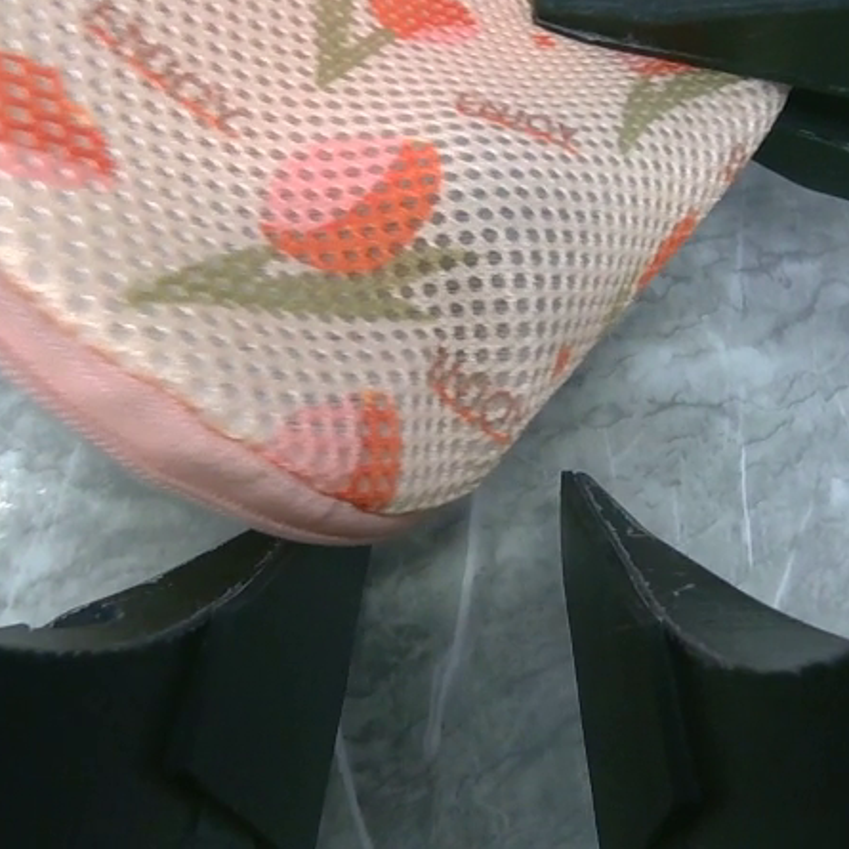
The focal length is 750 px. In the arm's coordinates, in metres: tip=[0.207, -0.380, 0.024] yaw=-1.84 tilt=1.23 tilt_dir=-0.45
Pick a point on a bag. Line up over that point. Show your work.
Bag: at (279, 208)
Spot straight below the gripper: (436, 494)
Error right in the image ≈ -0.047 m
Error up in the image ≈ 0.027 m
Image right, in the arm's axes = (cos(yaw), sin(yaw)) = (cos(-1.84), sin(-1.84)) = (-0.266, -0.964)
Image up, in the arm's axes = (-sin(yaw), cos(yaw)) = (0.964, -0.266)
Move = error right × image right + error up × image up = -0.047 × (-0.266, -0.964) + 0.027 × (0.964, -0.266) = (0.039, 0.038) m
Goal = tip + move = (0.207, -0.380) + (0.039, 0.038) = (0.246, -0.342) m
Length of the move = √(0.039² + 0.038²) = 0.054 m
Already lined up (within 0.02 m)? 0.054 ≥ 0.02, so no
